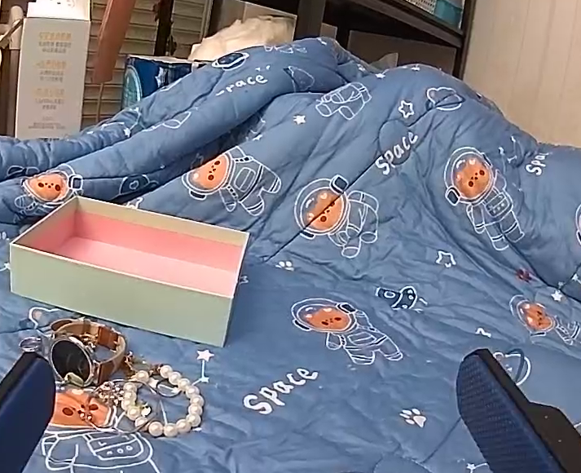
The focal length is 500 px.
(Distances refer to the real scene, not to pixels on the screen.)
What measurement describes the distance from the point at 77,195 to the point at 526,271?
1.846 feet

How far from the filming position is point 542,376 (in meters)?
0.411

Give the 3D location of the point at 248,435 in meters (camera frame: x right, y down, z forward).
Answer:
(-0.026, 0.133, 0.315)

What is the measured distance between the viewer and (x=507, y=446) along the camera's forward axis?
3.39 inches

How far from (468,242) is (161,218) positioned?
0.377m

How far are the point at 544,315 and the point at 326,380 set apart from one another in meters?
0.328

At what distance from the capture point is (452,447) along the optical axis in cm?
33.9

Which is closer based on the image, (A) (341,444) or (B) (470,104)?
(A) (341,444)

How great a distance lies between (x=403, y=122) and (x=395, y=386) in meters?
0.353

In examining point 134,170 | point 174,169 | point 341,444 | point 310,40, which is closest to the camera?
point 341,444

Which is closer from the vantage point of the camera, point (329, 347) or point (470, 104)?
point (329, 347)

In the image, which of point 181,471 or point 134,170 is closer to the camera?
point 181,471

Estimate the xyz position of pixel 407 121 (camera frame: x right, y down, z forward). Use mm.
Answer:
(151, -145, 621)

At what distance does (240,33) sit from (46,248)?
69.2 centimetres

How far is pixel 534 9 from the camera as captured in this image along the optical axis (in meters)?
1.282

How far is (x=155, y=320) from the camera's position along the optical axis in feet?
1.317

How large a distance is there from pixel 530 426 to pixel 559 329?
0.538 metres

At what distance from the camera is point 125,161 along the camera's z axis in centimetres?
57.4

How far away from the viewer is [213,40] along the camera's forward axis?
3.242ft

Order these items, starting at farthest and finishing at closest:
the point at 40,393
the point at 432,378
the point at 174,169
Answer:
the point at 174,169 > the point at 432,378 > the point at 40,393

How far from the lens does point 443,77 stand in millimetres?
667

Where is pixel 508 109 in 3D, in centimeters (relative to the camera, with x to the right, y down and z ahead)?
(67.9, -37.9, 140.8)

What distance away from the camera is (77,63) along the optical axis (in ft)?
2.440
